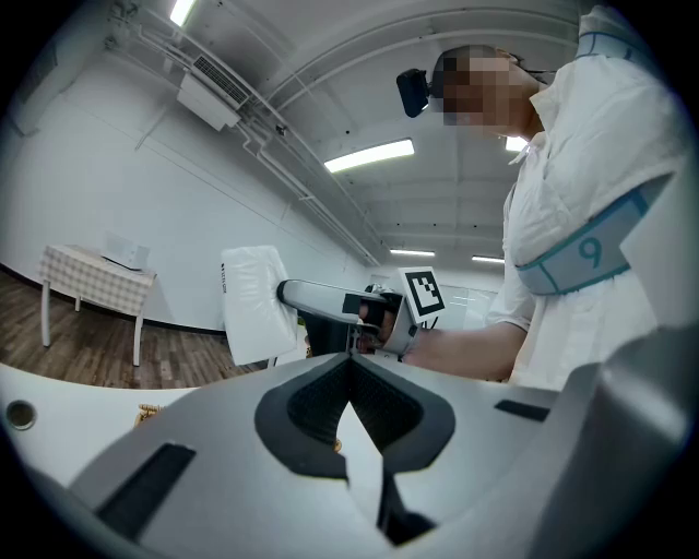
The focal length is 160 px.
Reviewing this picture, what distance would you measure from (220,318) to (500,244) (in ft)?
21.581

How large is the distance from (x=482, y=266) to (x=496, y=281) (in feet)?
1.873

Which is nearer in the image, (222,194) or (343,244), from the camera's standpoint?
(222,194)

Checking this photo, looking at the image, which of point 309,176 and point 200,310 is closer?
point 200,310

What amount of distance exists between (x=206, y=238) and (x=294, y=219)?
5.373 ft

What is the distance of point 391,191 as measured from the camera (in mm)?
3362

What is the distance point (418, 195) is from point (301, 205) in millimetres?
2511

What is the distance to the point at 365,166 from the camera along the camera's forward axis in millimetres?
2833

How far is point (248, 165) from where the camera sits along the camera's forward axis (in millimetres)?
2090

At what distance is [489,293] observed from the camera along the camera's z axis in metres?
3.762

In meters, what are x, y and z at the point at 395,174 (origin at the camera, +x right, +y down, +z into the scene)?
(0.880, -1.997, 2.828)

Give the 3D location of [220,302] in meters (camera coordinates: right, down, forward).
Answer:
(-1.967, 0.393, 2.096)

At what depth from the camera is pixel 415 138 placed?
1.949 m

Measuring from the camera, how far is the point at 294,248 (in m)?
3.182

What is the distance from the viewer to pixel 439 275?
4.561m

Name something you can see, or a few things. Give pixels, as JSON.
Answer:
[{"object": "tissue", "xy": [253, 306]}]

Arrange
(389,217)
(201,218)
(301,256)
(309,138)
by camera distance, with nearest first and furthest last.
(201,218)
(309,138)
(301,256)
(389,217)

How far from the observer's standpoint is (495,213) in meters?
2.827
